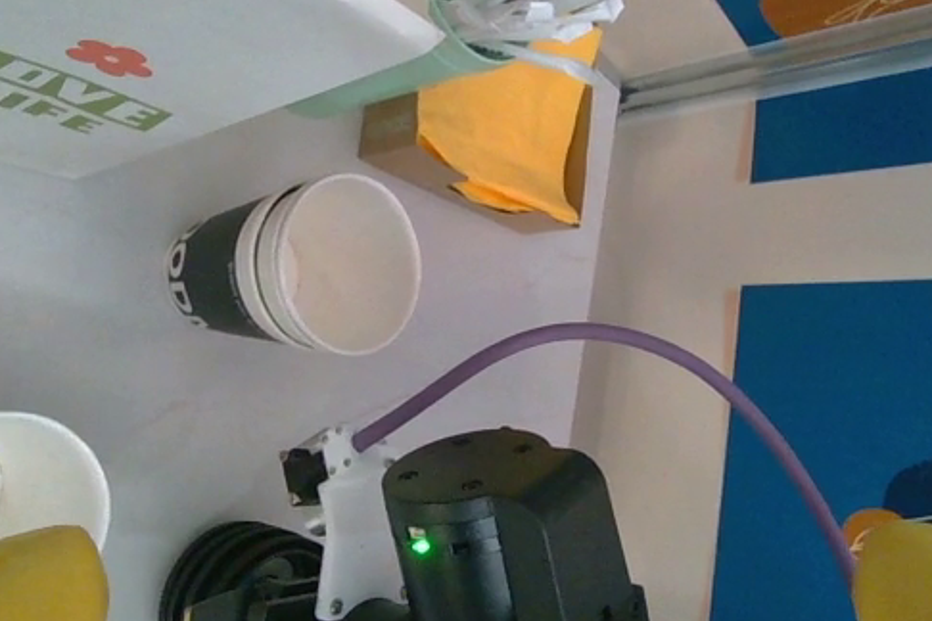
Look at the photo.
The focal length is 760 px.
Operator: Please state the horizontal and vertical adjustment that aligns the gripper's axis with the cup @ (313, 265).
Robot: To line the gripper up with the cup @ (313, 265) in its own frame, it should move 7 cm left and 7 cm down.
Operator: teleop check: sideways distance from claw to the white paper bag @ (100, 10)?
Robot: Compared with the fingertips, the white paper bag @ (100, 10) sits off to the side by 11 cm left.
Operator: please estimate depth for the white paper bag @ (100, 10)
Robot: The white paper bag @ (100, 10) sits 21 cm from the camera.
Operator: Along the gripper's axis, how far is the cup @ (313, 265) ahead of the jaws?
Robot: Measured along the approach axis, the fingertips are short of the cup @ (313, 265) by 25 cm.
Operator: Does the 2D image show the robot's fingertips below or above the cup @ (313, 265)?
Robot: In the 2D image, the robot's fingertips are below the cup @ (313, 265).
